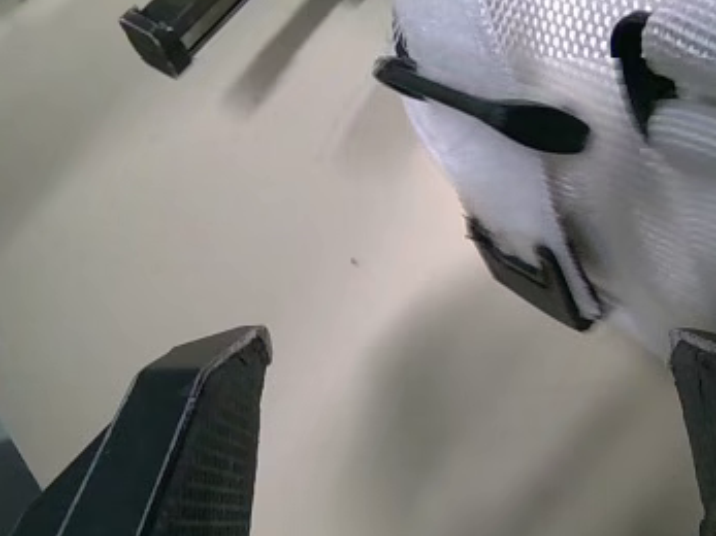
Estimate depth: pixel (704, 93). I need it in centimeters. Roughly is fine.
7
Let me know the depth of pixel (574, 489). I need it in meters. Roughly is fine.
0.12
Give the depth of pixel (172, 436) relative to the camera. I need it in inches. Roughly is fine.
3
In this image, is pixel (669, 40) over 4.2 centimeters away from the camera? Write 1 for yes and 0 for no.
1
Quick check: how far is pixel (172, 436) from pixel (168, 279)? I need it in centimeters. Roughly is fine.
12
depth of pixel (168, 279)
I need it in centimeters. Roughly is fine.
18
